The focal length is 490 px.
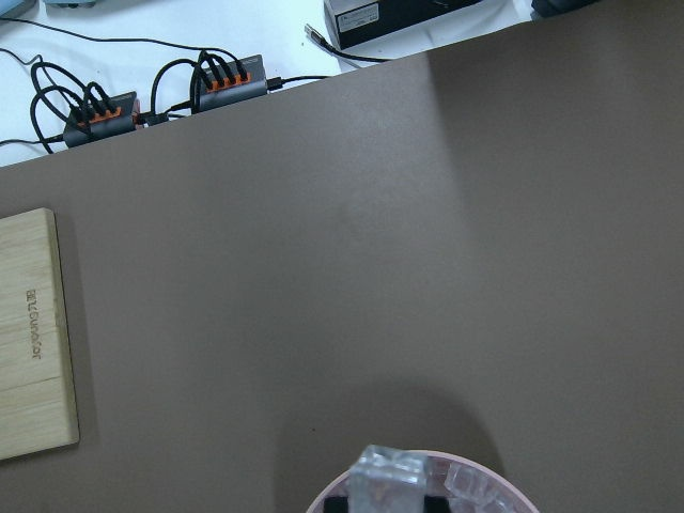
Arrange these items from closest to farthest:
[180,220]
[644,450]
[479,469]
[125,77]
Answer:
1. [479,469]
2. [644,450]
3. [180,220]
4. [125,77]

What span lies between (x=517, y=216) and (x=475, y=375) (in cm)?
15.5

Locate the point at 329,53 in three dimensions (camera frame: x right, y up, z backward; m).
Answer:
(-0.018, 0.259, -0.637)

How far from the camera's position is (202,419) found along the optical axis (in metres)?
0.47

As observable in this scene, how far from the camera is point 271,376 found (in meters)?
0.47

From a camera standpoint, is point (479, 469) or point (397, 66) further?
point (397, 66)

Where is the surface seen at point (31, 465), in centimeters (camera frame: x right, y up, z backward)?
(-30.4, -20.6, -48.0)

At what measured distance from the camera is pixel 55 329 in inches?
19.17

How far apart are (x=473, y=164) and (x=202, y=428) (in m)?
0.36

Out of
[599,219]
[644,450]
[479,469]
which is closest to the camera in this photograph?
[479,469]

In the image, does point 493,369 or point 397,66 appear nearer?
point 493,369

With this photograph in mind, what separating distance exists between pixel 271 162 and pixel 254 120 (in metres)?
0.05

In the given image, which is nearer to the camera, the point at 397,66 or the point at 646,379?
the point at 646,379

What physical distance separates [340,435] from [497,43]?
41.9 centimetres

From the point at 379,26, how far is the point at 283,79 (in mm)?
136

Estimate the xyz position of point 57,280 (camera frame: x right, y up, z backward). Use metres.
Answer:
(-0.292, -0.026, -0.503)

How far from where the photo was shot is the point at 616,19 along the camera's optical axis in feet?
1.64

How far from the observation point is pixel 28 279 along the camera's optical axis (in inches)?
19.70

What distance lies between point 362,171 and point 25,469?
443mm

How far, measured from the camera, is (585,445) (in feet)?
1.40

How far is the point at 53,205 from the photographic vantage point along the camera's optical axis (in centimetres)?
53.2

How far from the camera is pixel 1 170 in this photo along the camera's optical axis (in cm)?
54.6

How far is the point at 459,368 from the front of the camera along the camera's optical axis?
1.478 feet
